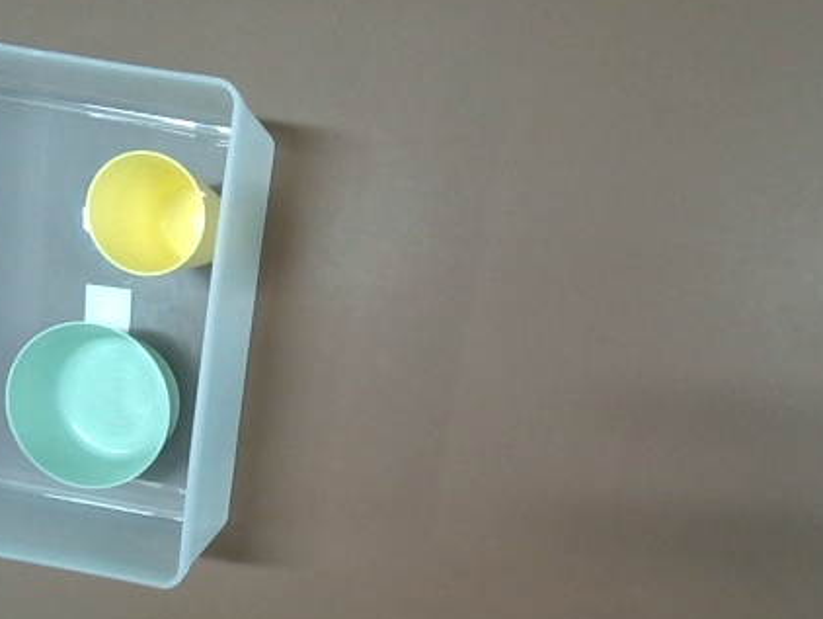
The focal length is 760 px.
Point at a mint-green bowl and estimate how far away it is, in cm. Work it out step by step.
Position in the image: (90, 391)
Opposite edges: (52, 477), (124, 333)
Size in pixels = sqrt((124 - 52)^2 + (477 - 333)^2) = 161 px
Real size ≈ 11.9 cm
Depth = focal length * real size / size in pixels = 760 * 11.9 / 161 = 56.2 cm
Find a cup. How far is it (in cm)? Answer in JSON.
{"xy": [151, 219], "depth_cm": 54.2}
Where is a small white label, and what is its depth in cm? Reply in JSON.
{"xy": [108, 303], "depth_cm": 57.2}
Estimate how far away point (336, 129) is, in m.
0.547
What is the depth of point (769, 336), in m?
0.555
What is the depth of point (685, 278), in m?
0.552
